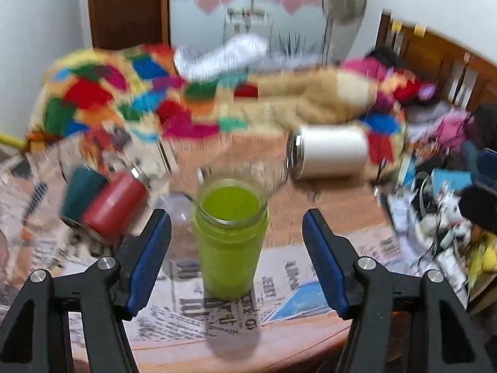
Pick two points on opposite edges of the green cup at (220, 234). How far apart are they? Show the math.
Real span: about 5.3 cm
Edges: (195, 231), (263, 241)
Span in pixels = sqrt((263 - 195)^2 + (241 - 231)^2) = 69 px
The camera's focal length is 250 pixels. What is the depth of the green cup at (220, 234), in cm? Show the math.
Distance = focal length * real span / span in pixels = 250 * 5.3 / 69 = 19.2 cm
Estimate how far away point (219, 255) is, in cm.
18.4
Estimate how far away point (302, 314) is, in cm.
25.7
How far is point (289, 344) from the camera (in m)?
0.226
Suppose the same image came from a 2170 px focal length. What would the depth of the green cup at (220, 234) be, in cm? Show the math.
Distance = focal length * real span / span in pixels = 2170 * 5.3 / 69 = 166.7 cm
